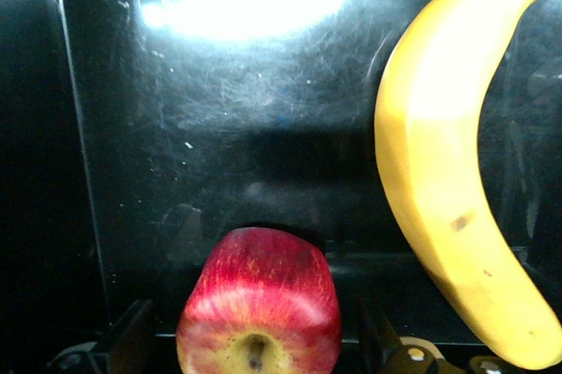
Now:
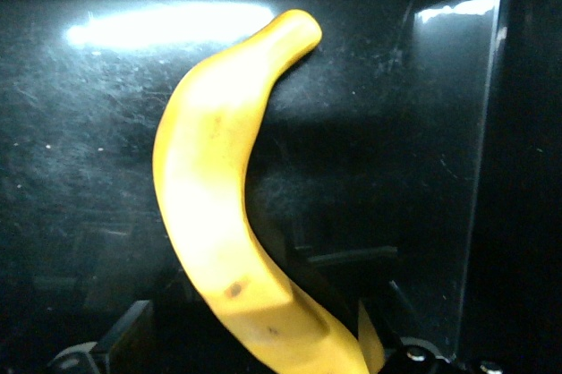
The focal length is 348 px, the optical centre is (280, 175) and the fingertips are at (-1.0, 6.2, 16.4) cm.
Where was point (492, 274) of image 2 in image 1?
out of view
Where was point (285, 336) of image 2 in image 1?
[499, 283]
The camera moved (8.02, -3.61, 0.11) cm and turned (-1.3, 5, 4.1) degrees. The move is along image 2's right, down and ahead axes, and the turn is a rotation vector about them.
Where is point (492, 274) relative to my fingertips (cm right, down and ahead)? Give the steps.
In image 1: out of view, so can't triangulate
Estimated depth ≈ 18.0 cm
Right of the camera ≈ 11.1 cm
Down from the camera ≈ 5.2 cm
From the fingertips = (right, down, depth) - fingertips = (11.1, 5.2, 18.0) - (-1.0, 6.2, 16.4) = (12.1, -1.0, 1.6) cm
Between the fingers? no
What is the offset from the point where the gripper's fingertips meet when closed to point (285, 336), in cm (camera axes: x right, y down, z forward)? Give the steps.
In image 1: (499, 283)
Lens distortion: small
Corrected for the turn = (499, 283) rotated by (1.3, -5, -4.1) degrees = (464, 255)
Disparity in x = 464 - 285 = 179 px
Pixels from centre = 464 - 280 = 184 px
Depth = (focal length * move right - pixels from centre * move ahead) / disparity = (348 * 8.02 - 184 * 0.11) / 179 = (2790.96 - 20.24) / 179 = 2770.72 / 179 = 15.5 cm
Right of the camera = (x - centre x) * depth / focal length = (285 - 280) * 15.5 / 348 = 0.2 cm
Down from the camera = (y - centre y) * depth / focal length = (336 - 175) * 15.5 / 348 = 7.2 cm
From the fingertips = (right, down, depth) - fingertips = (0.2, 7.2, 15.5) - (-1.0, 6.2, 16.4) = (1.2, 1.0, -0.9) cm
Between the fingers? yes
